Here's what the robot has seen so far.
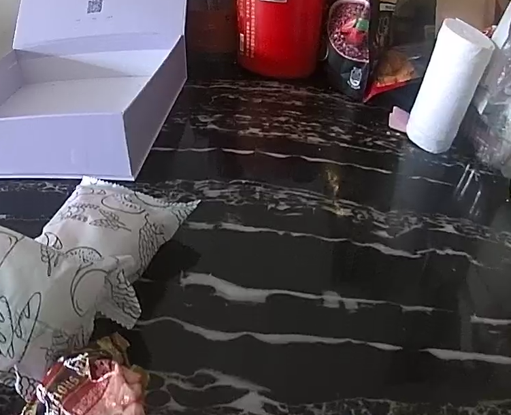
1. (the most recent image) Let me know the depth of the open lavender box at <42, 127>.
~28.8 cm
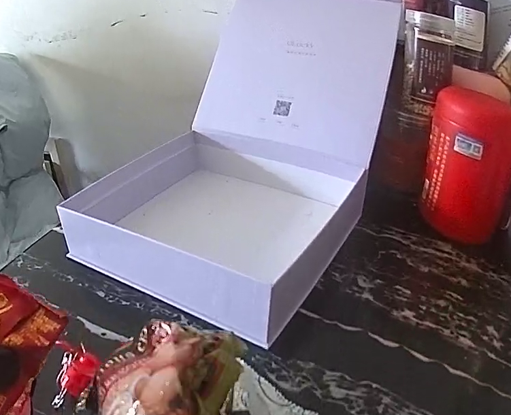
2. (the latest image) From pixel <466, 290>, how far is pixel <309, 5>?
~37.8 cm
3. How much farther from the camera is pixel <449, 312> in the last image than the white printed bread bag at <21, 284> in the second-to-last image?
18.5 cm
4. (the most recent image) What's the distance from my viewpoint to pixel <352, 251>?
~40.6 cm
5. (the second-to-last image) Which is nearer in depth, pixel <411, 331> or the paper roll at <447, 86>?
pixel <411, 331>
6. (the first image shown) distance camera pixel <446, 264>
~27.9 cm
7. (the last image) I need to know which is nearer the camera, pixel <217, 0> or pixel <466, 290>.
pixel <466, 290>
